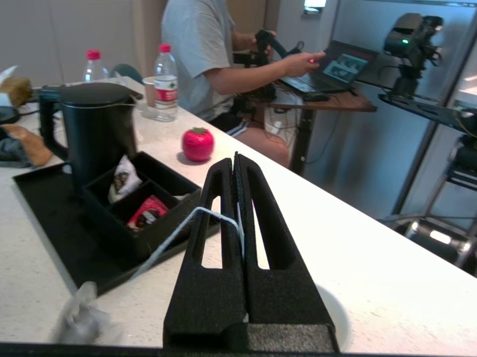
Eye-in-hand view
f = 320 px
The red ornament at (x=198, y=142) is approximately 0.070 m in width.
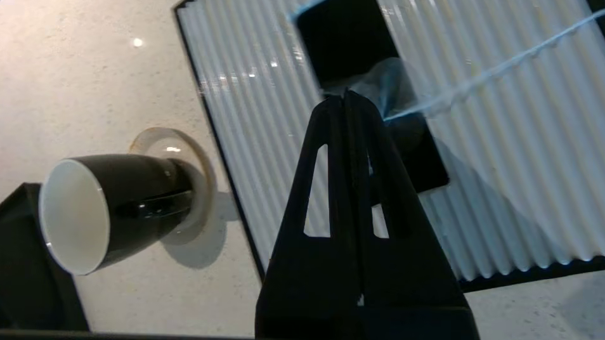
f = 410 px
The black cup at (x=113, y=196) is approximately 0.083 m in width.
